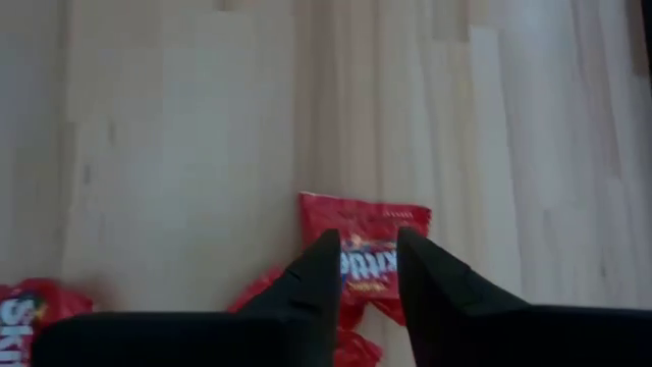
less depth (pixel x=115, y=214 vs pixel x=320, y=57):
Pixel x=115, y=214.
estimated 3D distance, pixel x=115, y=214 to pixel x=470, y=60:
9 inches.
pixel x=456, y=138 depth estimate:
8 inches.
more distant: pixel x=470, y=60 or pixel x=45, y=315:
Pixel x=470, y=60.
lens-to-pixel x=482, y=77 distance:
9 inches.
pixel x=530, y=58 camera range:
9 inches.
